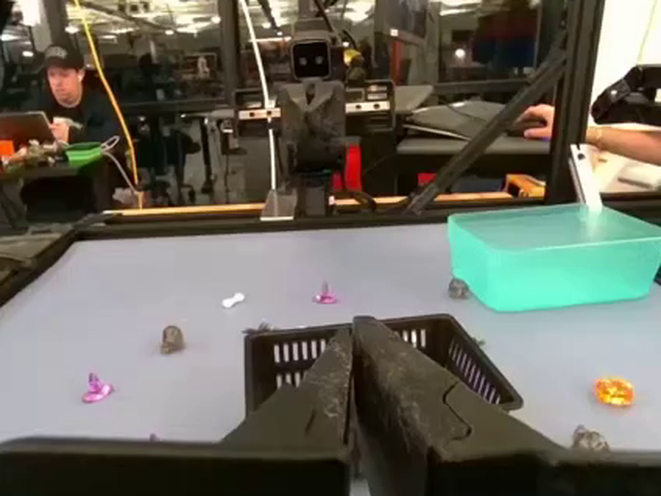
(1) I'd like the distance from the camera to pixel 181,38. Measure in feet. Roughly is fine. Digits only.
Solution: 9
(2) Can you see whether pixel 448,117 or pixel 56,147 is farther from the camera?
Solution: pixel 56,147
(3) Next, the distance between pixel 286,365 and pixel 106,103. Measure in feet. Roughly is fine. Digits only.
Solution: 7
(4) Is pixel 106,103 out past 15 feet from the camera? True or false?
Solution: false
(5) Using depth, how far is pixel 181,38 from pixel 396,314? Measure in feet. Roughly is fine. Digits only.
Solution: 9
